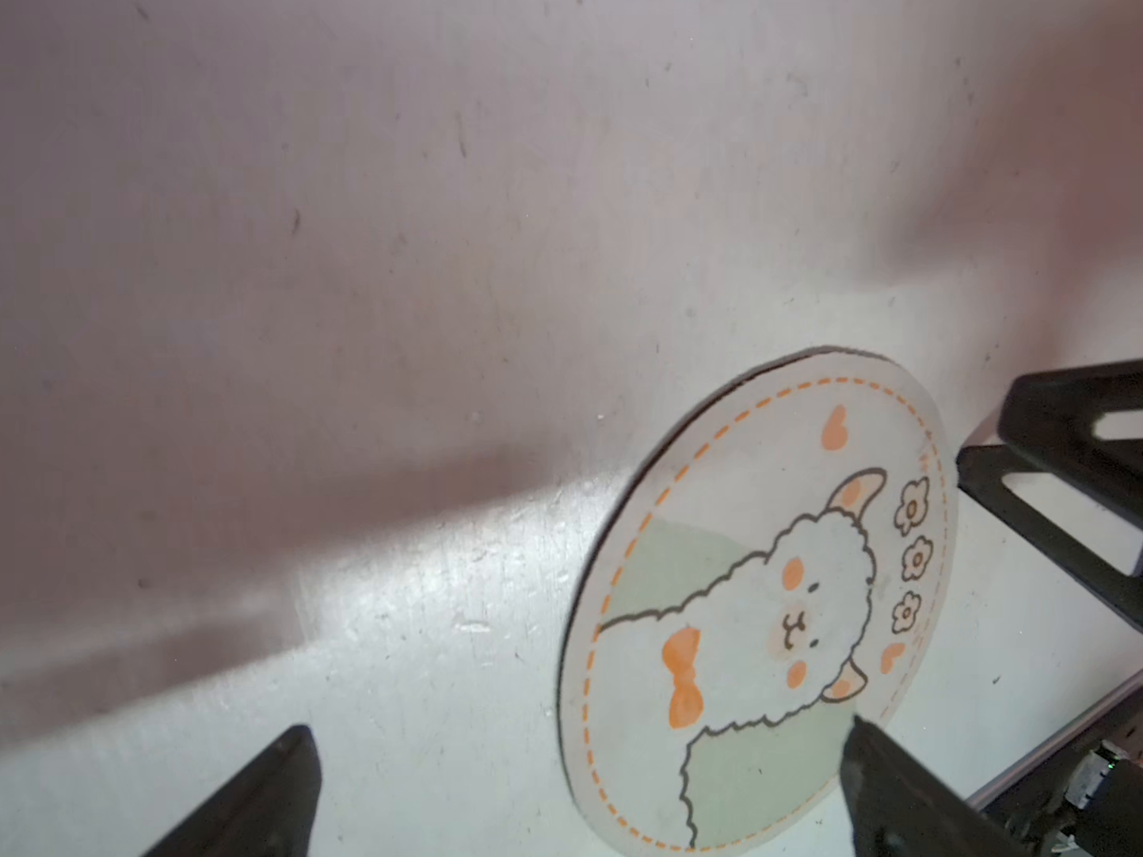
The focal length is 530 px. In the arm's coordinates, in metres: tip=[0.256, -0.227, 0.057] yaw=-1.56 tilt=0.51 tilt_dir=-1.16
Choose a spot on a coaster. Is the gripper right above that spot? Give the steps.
Coaster: at (760, 598)
Where the gripper would land: (492, 630)
Gap right in the picture ~ 0.091 m
Gap up in the picture ~ -0.015 m (measured in the arm's xy plane; from this camera angle, the point appears above the landing spot)
Picture right, in the arm's axes = (cos(yaw), sin(yaw)) = (cos(-1.56), sin(-1.56)) = (0.011, -1.000)
Picture up, in the arm's axes = (-sin(yaw), cos(yaw)) = (1.000, 0.011)
Move = gap right * picture right + gap up * picture up = 0.091 * (0.011, -1.000) + (-0.015) * (1.000, 0.011) = (-0.014, -0.091) m
New position = tip + move = (0.256, -0.227) + (-0.014, -0.091) = (0.242, -0.318) m
Length of the move = sqrt((-0.014)**2 + (-0.091)**2) = 0.092 m
Lined up (within 0.02 m)? 0.092 >= 0.02, so no
